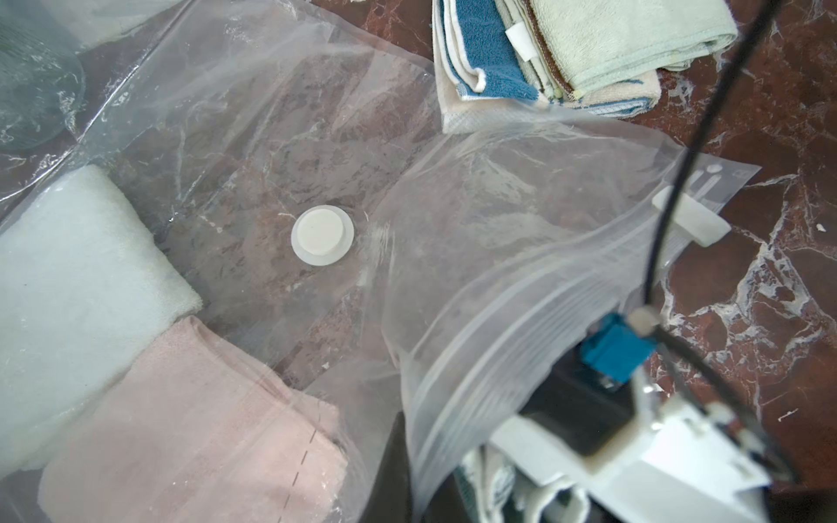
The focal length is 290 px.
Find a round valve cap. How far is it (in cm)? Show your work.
Pixel: (321, 235)
Edge pixels: (290, 235), (354, 235)
Size in pixels = 354 − 290 = 64 px
Actual size ≈ 5.9 cm
Depth = focal length × actual size / size in pixels = 290 × 5.9 / 64 = 26.7 cm
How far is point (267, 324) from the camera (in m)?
0.260
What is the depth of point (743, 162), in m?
0.262
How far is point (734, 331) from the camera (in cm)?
23.7
